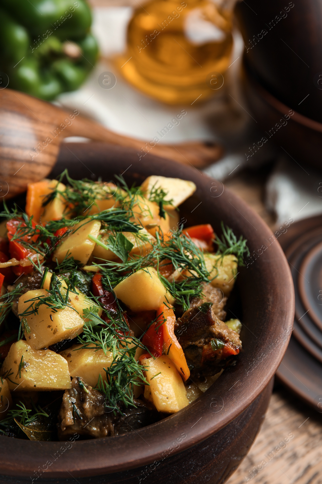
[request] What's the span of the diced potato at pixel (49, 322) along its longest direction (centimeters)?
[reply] about 3.2 centimeters
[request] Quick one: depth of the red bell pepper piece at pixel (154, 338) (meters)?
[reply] about 0.326 meters
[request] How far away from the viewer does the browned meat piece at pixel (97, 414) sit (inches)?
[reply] about 12.0 inches
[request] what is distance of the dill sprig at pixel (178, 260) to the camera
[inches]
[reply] about 14.0 inches
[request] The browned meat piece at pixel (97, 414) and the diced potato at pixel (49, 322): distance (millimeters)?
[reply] about 50 millimeters
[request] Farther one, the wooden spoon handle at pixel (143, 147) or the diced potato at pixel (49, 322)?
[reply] the wooden spoon handle
